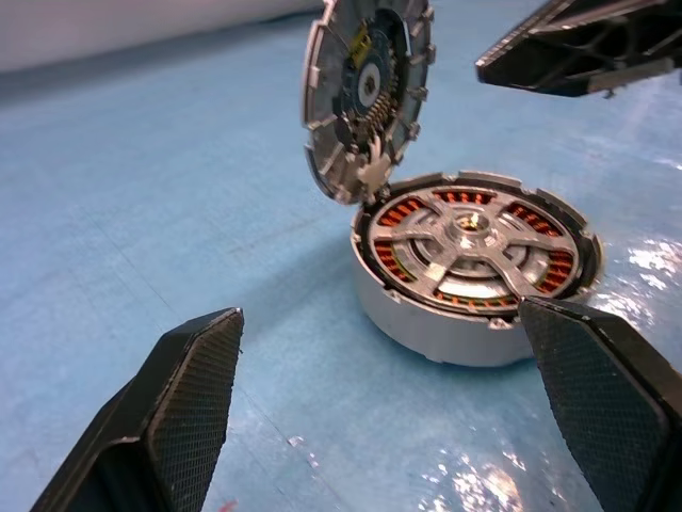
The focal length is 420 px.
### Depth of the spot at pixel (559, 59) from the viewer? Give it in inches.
4.6in, roughly.

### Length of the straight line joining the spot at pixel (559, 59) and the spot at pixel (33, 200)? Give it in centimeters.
Straight line: 27.2cm.

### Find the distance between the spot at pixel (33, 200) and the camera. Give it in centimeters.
Close to 24.1cm.

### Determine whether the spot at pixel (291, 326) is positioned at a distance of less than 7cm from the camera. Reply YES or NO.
NO

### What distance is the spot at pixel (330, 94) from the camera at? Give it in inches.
5.0in from the camera.

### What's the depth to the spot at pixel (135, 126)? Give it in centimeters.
Roughly 32.0cm.

